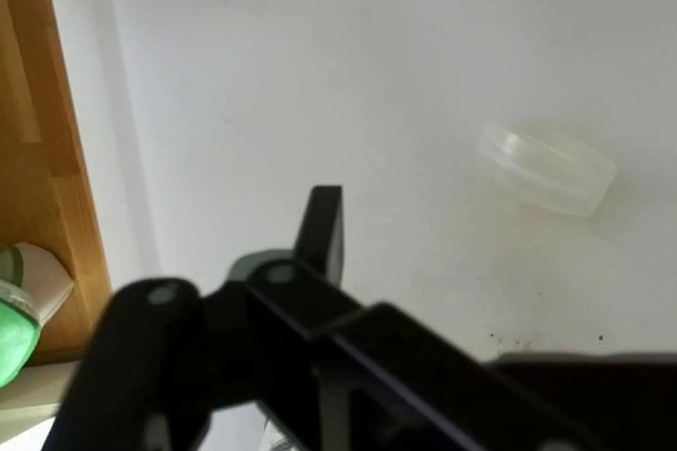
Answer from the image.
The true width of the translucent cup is 3.0 cm.
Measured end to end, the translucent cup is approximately 5.2 cm.
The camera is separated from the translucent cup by 24.4 cm.
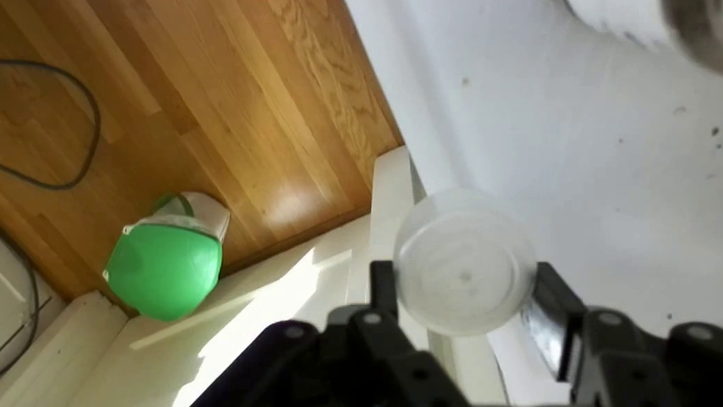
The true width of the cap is 4.3 cm.
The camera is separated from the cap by 15.6 cm.
